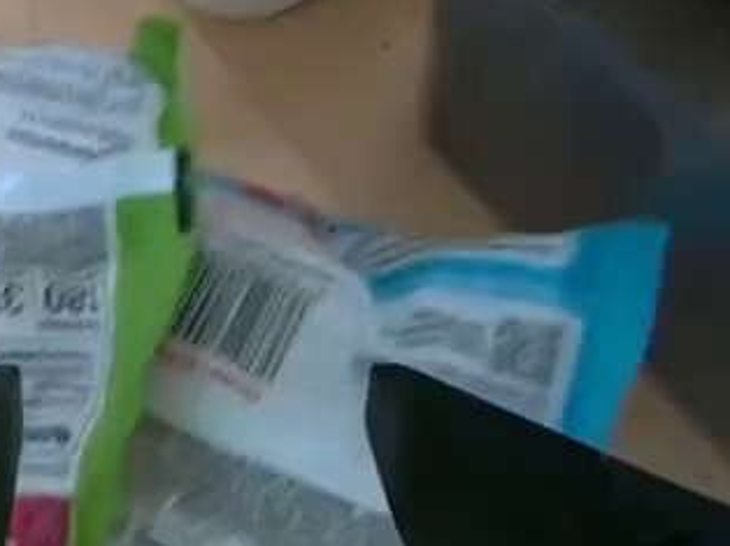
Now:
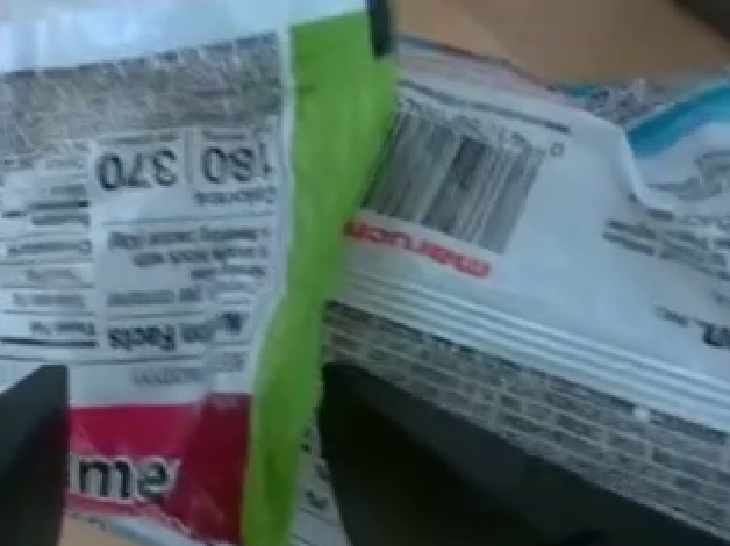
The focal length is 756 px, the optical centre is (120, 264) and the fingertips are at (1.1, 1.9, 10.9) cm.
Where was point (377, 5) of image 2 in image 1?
[182, 190]
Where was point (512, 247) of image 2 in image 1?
[279, 376]
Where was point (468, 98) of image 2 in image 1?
[261, 247]
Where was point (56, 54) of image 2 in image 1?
out of view
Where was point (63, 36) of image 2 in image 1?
out of view
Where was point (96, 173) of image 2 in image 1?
out of view
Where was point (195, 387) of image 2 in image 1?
[30, 485]
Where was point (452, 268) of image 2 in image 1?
[235, 390]
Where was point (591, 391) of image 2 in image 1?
[324, 495]
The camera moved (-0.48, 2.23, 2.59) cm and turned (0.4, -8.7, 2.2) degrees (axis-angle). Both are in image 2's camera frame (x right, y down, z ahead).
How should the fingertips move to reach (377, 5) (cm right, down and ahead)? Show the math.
Same point in image 1: (182, 190)
Lens distortion: small
Corrected for the turn = (182, 190) rotated by (-0.4, 8.7, -2.2) degrees = (297, 189)
Disparity in y = 189 - 5 = 184 px
Pixels from centre = 189 - 264 = -75 px
Depth = (focal length · move down - pixels from centre · move ahead) / disparity = (756 · 2.23 - (-75) · 2.59) / 184 = (1685.88 - (-194.25)) / 184 = 1880.13 / 184 = 10.2 cm
Right of the camera = (x - centre x) · depth / focal length = (377 - 120) · 10.2 / 756 = 3.5 cm
Down from the camera = (y - centre y) · depth / focal length = (5 - 264) · 10.2 / 756 = -3.5 cm
Offset = (right, down, depth) - fingertips = (3.5, -3.5, 10.2) - (1.1, 1.9, 10.9) = (2.4, -5.4, -0.7) cm
Between the fingers? no
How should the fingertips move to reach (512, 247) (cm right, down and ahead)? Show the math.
Same point in image 1: (279, 376)
Lens distortion: small
Corrected for the turn = (279, 376) rotated by (-0.4, 8.7, -2.2) degrees = (409, 378)
Disparity in y = 378 - 247 = 131 px
Pixels from centre = 378 - 264 = 114 px
Depth = (focal length · move down - pixels from centre · move ahead) / disparity = (756 · 2.23 - 114 · 2.59) / 131 = (1685.88 - 295.26) / 131 = 1390.62 / 131 = 10.6 cm
Right of the camera = (x - centre x) · depth / focal length = (512 - 120) · 10.6 / 756 = 5.5 cm
Down from the camera = (y - centre y) · depth / focal length = (247 - 264) · 10.6 / 756 = -0.2 cm
Offset = (right, down, depth) - fingertips = (5.5, -0.2, 10.6) - (1.1, 1.9, 10.9) = (4.4, -2.1, -0.3) cm
Between the fingers? no
